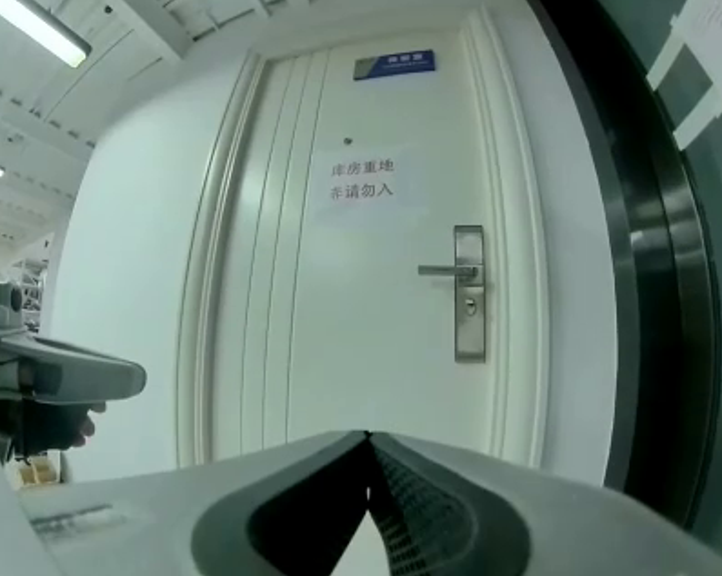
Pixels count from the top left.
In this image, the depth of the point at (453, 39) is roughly 762 mm.
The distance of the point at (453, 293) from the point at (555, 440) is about 406 mm.
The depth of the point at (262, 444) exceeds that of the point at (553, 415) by 231 mm.
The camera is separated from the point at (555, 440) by 467 mm.
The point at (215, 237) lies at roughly 842 mm from the camera.
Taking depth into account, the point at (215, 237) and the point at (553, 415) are 1057 mm apart.
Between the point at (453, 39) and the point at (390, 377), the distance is 1159 mm.
